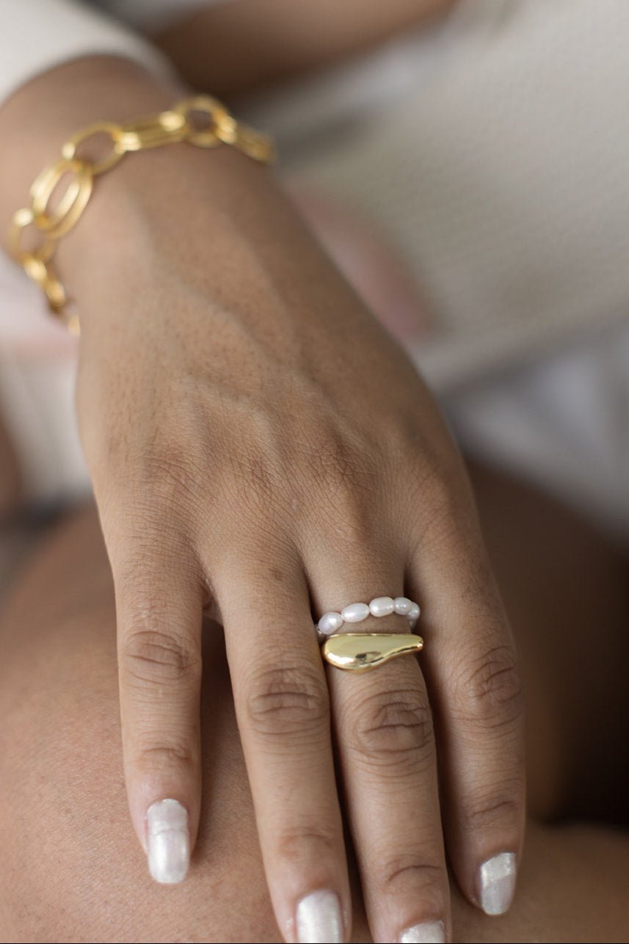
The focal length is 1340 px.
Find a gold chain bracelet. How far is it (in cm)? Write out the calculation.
Location: (84, 171)
Endpoints: (10, 252), (220, 103)
Span in the image = √((220 - 10)² + (252 - 103)²) = 257 px
True span ≈ 5.9 cm
Distance from the camera = focal length · true span / span in the image = 1340 · 5.9 / 257 = 30.8 cm
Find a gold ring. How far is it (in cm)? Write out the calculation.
Location: (368, 649)
Endpoints: (321, 653), (423, 643)
Span in the image = √((423 - 321)² + (653 - 643)²) = 102 px
True span ≈ 1.8 cm
Distance from the camera = focal length · true span / span in the image = 1340 · 1.8 / 102 = 23.6 cm
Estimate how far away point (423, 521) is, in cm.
25.7
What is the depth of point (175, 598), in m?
0.244
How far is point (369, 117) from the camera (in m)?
0.406
